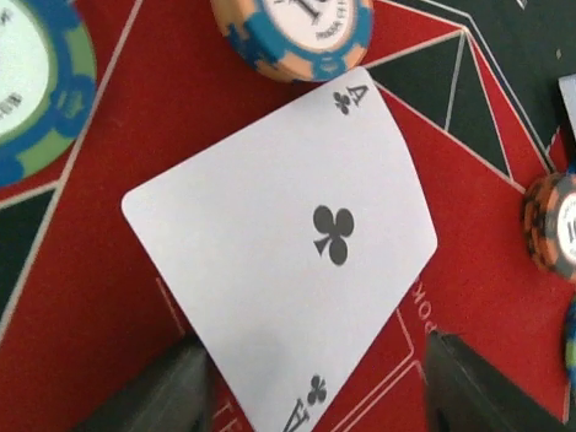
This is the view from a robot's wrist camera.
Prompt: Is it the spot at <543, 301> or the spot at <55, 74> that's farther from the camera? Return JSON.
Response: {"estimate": "spot at <543, 301>"}

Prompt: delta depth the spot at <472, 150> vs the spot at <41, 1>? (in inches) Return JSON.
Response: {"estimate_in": 3.4}

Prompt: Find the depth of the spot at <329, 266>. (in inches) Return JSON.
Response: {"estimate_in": 4.9}

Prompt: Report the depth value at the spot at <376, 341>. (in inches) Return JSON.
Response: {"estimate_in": 5.3}

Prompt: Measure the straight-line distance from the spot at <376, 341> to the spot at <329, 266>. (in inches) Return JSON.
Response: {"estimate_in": 1.1}

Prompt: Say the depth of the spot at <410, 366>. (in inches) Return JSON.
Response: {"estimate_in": 5.6}

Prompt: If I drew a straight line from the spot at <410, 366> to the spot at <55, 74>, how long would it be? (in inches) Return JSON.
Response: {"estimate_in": 4.7}

